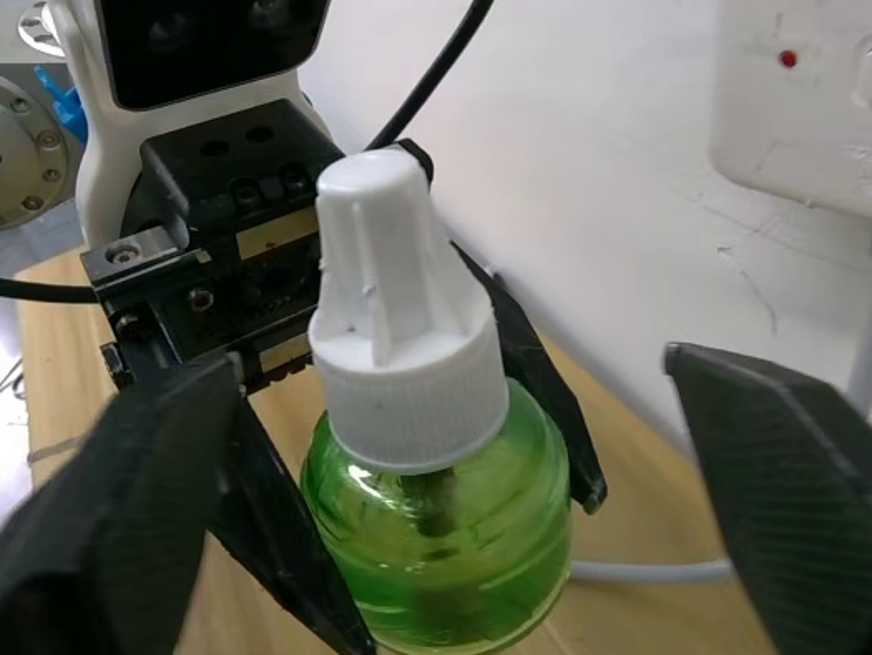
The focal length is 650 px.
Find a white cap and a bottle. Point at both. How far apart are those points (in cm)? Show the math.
White cap: at (404, 331), depth ≈ 8.2 cm
Bottle: at (437, 464), depth ≈ 9.0 cm
Gap across the image ≈ 1.9 cm
Depth gap = 9.0 - 8.2 = 0.8 cm
Total distance = √(gap across the image² + depth gap²) = √(1.9² + 0.8²) = 2.1 cm
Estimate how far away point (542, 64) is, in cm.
34.3
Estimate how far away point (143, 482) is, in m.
0.068
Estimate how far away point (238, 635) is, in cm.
29.0
